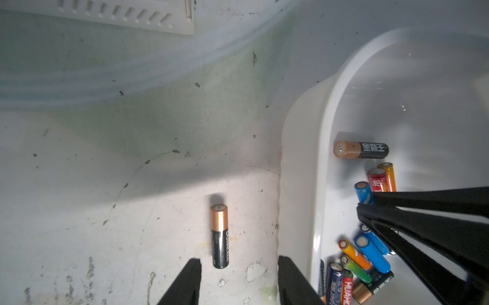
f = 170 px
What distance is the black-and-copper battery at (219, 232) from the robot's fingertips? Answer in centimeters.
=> 4.3
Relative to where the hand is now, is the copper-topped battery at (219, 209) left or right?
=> left
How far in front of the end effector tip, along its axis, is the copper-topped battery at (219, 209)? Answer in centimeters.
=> 4.3
